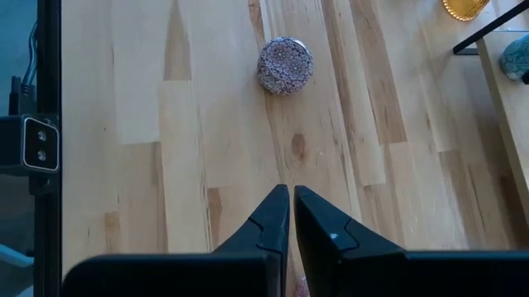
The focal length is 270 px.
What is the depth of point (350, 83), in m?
0.36
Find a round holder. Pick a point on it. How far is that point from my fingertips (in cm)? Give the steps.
Where the fingertips would meet: at (296, 194), depth ≈ 10.9 cm
Round holder: at (285, 66), depth ≈ 29.7 cm
Ahead = object depth − fingertip depth = 29.7 − 10.9 = 18.8 cm
Right of the fingertips ≈ 0.7 cm
Down from the fingertips ≈ -11.0 cm
Distance = √(ahead² + right² + down²) = √(18.8² + 0.7² + (-11.0)²) = 21.8 cm
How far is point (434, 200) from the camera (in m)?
0.35
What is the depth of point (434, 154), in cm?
36.5
